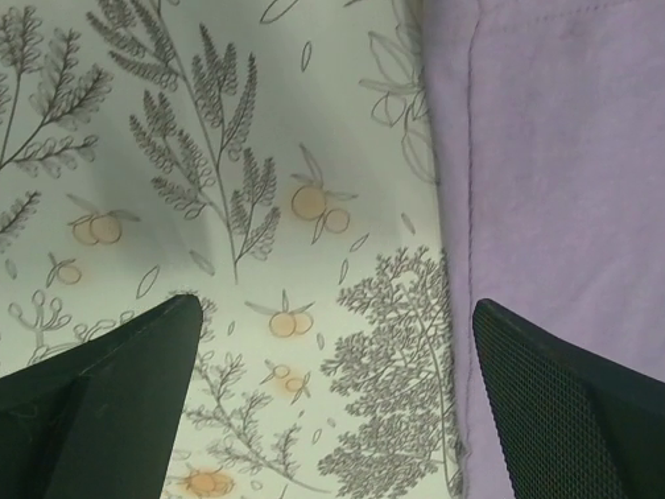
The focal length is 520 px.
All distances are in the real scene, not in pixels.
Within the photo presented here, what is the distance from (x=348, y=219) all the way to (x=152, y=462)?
0.284 ft

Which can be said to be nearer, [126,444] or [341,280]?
[126,444]

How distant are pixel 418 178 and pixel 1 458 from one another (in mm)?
125

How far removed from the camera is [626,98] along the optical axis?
154mm

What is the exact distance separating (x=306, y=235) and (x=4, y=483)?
109mm

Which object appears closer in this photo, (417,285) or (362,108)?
(362,108)

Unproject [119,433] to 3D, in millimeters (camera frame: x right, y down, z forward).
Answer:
(-41, 35, 98)

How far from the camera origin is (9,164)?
13.7 centimetres

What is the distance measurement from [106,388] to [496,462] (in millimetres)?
208

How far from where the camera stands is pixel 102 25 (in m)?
0.123

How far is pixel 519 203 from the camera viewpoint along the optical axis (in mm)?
168

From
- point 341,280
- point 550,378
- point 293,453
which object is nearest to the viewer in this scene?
point 550,378

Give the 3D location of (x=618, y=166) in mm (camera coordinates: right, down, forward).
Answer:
(93, -27, 167)

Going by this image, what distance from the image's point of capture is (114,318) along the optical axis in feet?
0.554

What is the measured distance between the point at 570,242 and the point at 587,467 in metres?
0.115

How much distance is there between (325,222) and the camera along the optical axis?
0.161 m

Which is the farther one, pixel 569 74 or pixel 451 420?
pixel 451 420

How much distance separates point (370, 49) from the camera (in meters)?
0.135

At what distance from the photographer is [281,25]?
0.423 feet

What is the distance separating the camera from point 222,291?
0.555 ft

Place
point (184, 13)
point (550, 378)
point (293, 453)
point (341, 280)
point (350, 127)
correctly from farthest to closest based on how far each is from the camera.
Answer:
point (293, 453) > point (341, 280) > point (350, 127) > point (184, 13) > point (550, 378)

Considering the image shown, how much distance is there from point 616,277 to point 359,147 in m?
0.116

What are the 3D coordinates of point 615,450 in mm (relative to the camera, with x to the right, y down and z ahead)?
(40, 28, 72)
